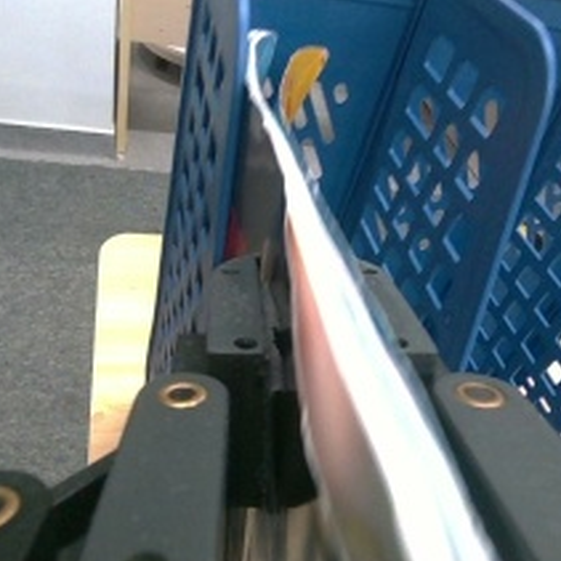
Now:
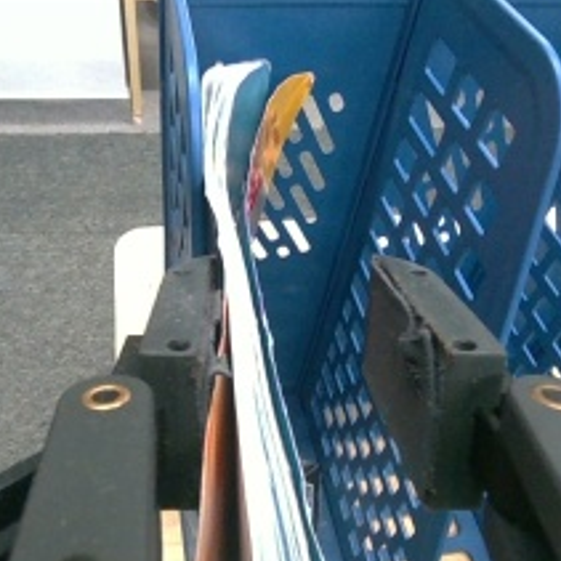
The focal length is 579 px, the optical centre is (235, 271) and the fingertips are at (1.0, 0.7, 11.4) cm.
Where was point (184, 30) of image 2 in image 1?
out of view
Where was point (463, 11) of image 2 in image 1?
[463, 7]
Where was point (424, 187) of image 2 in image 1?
[418, 166]
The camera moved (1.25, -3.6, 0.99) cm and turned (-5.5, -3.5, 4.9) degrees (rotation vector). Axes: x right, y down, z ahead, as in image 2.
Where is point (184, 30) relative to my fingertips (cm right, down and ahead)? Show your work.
Same point in image 1: out of view, so can't triangulate
Depth by eye ≈ 12.4 cm
Right of the camera = (x − centre x) × depth ÷ focal length = (184 − 235) × 12.4 ÷ 579 = -1.1 cm
Down from the camera = (y − centre y) × depth ÷ focal length = (30 − 271) × 12.4 ÷ 579 = -5.2 cm
Offset = (right, down, depth) − fingertips = (-1.1, -5.2, 12.4) − (1.0, 0.7, 11.4) = (-2.1, -5.9, 1.0) cm
Between the fingers? no
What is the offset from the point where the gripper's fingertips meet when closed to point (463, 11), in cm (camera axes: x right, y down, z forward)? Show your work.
Same point in image 1: (463, 7)
Lens distortion: small
With the camera's turn undone = (463, 7) rotated by (5.5, 3.5, -4.9) degrees = (490, -94)
Parallax in y = -94 − 11 = -105 px
Pixels from centre = -94 − 271 = -365 px
Depth = (focal length × move down − pixels from centre × move ahead) ÷ parallax = (579 × (-3.6) − (-365) × 0.99) ÷ (-105) = (-2084.4 − (-361.35)) ÷ (-105) = -1723.05 ÷ (-105) = 16.4 cm
Right of the camera = (x − centre x) × depth ÷ focal length = (463 − 235) × 16.4 ÷ 579 = 6.5 cm
Down from the camera = (y − centre y) × depth ÷ focal length = (11 − 271) × 16.4 ÷ 579 = -7.4 cm
Offset = (right, down, depth) − fingertips = (6.5, -7.4, 16.4) − (1.0, 0.7, 11.4) = (5.5, -8.1, 5.0) cm
Between the fingers? no
